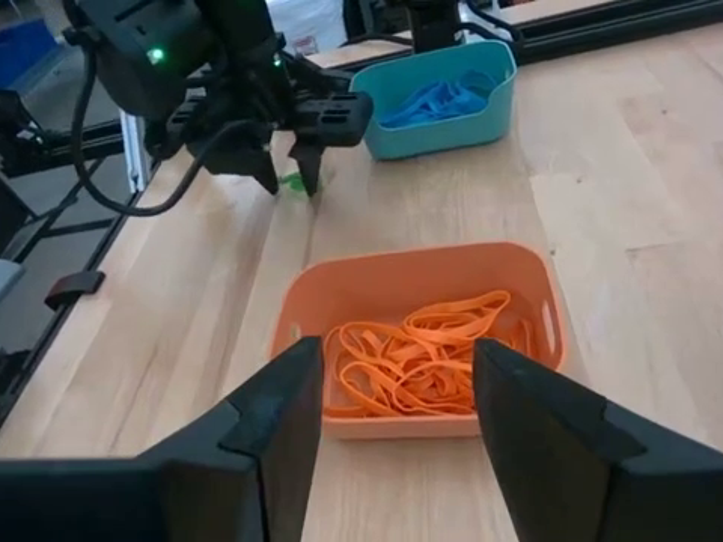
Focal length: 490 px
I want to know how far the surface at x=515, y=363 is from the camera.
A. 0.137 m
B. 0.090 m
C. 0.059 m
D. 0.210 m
B. 0.090 m
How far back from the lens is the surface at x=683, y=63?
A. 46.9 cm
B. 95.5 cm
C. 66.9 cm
A. 46.9 cm
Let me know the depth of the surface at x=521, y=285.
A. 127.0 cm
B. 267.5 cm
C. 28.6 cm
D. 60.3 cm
C. 28.6 cm
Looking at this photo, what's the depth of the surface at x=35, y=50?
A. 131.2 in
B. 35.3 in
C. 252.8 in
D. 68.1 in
A. 131.2 in
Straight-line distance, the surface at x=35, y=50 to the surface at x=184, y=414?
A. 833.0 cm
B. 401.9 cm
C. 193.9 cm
B. 401.9 cm
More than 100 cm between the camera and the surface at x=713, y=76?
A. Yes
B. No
B. No
